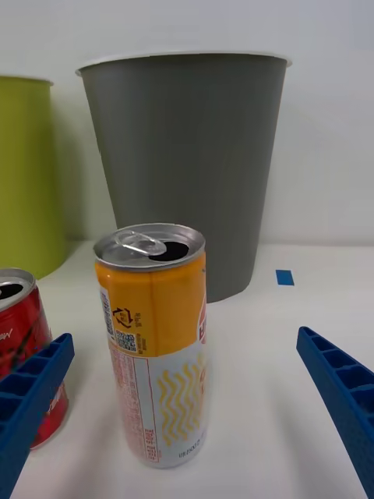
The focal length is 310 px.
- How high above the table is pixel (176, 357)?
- 85mm.
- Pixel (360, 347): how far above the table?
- 0mm.
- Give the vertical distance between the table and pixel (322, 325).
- 0mm.
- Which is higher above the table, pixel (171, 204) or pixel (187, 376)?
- Pixel (171, 204).
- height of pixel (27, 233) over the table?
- 63mm.
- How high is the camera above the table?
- 188mm.
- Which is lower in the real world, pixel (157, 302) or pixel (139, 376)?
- Pixel (139, 376).
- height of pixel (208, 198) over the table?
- 117mm.
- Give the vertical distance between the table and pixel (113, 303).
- 115mm.
